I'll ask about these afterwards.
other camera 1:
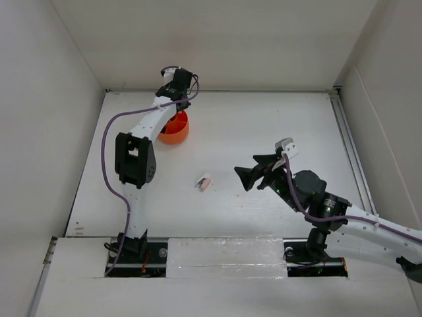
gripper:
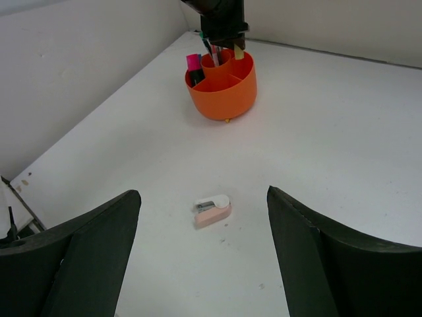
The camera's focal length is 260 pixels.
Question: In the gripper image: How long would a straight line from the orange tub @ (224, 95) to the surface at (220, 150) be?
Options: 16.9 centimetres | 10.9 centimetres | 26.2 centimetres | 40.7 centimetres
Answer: 10.9 centimetres

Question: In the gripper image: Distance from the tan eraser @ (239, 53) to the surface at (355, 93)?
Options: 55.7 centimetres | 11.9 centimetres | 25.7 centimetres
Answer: 25.7 centimetres

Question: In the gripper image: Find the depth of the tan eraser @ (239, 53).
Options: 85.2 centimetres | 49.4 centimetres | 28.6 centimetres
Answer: 49.4 centimetres

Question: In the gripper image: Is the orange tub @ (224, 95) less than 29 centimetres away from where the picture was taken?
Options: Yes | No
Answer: No

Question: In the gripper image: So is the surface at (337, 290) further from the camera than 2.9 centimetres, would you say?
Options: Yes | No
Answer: Yes

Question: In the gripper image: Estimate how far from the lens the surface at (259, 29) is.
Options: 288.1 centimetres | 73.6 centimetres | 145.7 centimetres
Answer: 73.6 centimetres

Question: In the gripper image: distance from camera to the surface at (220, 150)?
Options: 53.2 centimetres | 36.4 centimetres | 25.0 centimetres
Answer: 53.2 centimetres

